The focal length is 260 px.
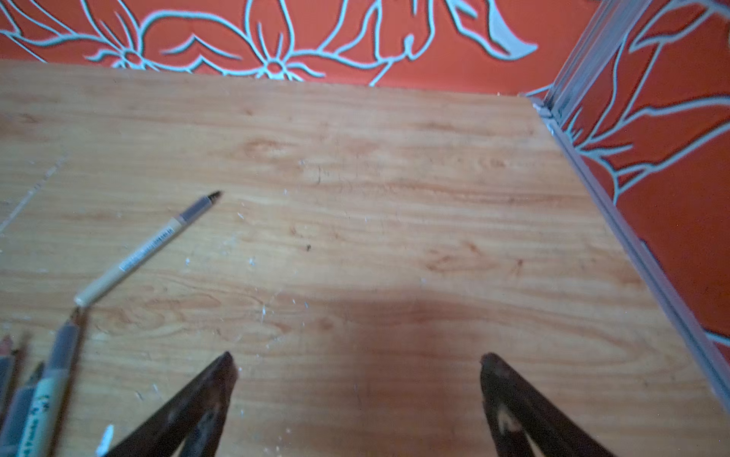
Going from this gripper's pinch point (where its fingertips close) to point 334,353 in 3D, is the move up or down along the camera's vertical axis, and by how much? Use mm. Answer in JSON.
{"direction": "down", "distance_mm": 34}

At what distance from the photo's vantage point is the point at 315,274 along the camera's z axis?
0.682 ft

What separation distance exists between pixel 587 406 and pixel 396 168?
23.2 cm

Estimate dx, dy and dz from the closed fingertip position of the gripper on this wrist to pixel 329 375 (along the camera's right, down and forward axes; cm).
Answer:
(-1.7, 4.4, 7.2)

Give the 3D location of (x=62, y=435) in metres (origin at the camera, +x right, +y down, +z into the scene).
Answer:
(-0.166, 0.113, 0.144)

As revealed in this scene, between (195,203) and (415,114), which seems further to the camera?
(415,114)

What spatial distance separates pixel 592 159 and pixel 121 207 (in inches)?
22.90

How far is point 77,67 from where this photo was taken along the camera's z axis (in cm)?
39.2

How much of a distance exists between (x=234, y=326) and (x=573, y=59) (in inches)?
21.14

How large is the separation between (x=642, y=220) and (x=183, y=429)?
0.446 metres

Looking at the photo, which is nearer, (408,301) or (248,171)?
(408,301)

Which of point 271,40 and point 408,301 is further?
point 271,40

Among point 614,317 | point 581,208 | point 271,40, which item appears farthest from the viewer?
point 271,40

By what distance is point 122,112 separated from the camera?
0.328m

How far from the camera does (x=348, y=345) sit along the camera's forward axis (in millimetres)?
177

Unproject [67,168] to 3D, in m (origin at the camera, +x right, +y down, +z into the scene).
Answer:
(-0.303, -0.051, 0.267)

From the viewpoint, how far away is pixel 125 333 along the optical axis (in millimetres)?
177

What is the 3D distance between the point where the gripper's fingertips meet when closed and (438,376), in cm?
10.3

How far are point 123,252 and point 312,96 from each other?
28.1 cm

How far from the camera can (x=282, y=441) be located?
0.480 ft

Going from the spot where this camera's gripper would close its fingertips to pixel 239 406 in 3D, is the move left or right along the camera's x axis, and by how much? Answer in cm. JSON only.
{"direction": "left", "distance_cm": 7.0}

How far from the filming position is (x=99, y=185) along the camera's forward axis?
255mm

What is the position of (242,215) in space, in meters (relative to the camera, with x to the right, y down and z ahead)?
(-0.107, -0.005, 0.240)

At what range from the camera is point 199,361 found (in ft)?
0.552

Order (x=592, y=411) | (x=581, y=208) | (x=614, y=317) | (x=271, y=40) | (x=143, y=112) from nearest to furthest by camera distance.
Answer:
1. (x=592, y=411)
2. (x=614, y=317)
3. (x=581, y=208)
4. (x=143, y=112)
5. (x=271, y=40)

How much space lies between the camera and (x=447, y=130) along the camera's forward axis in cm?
33.3

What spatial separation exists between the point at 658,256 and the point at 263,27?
0.561m
